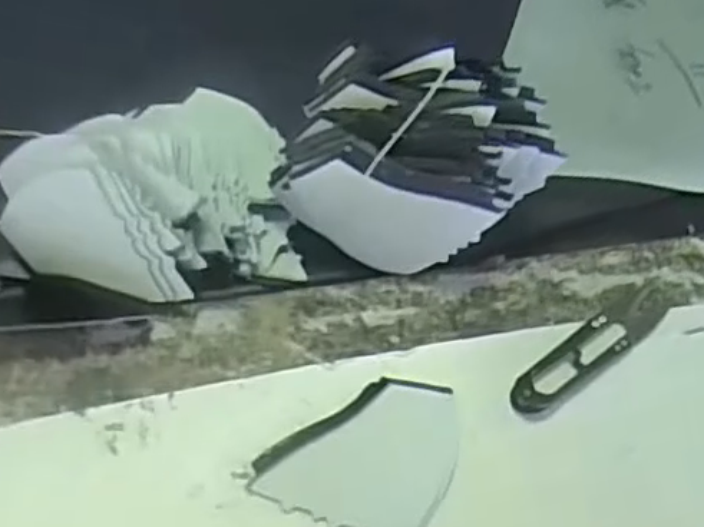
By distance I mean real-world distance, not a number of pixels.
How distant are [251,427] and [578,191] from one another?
236 millimetres

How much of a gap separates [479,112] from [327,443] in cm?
16.8

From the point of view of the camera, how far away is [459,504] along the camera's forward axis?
38.0 centimetres

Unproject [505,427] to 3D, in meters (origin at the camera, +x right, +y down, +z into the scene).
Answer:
(0.068, 0.073, 0.402)

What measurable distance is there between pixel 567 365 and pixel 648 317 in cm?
5.7

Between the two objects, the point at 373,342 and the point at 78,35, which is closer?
the point at 373,342

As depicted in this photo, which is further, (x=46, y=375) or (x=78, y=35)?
(x=78, y=35)

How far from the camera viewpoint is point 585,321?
1.424ft

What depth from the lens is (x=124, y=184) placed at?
0.411m

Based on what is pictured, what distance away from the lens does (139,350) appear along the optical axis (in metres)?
0.409

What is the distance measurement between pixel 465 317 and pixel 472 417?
5.3 cm

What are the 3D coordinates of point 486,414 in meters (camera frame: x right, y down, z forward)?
(0.060, 0.068, 0.405)

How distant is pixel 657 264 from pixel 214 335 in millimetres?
229

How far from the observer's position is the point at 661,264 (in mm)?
467

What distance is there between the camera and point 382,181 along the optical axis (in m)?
0.417

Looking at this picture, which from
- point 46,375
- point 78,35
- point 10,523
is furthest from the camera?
point 78,35

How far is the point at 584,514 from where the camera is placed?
15.03 inches

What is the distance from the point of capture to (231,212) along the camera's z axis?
43.5 centimetres

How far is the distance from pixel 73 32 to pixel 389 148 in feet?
0.783

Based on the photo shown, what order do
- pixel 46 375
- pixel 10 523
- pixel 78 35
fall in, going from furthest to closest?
pixel 78 35
pixel 46 375
pixel 10 523

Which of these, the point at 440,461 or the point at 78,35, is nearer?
the point at 440,461

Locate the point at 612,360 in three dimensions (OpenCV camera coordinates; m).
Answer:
(0.124, 0.046, 0.427)

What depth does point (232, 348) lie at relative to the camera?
41.4cm
